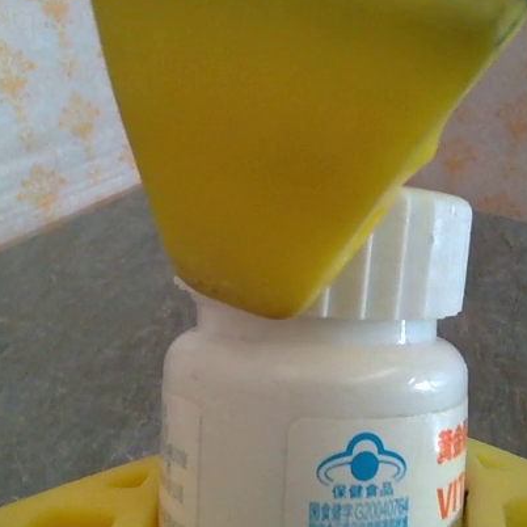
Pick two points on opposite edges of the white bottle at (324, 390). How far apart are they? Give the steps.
Physical size ≈ 4.0 cm
Edge pixels: (164, 387), (465, 394)
Size in the image = sqrt((465 - 164)^2 + (394 - 387)^2) = 301 px
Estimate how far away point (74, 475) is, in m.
0.30
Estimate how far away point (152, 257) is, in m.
0.52
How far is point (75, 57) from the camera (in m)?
0.56
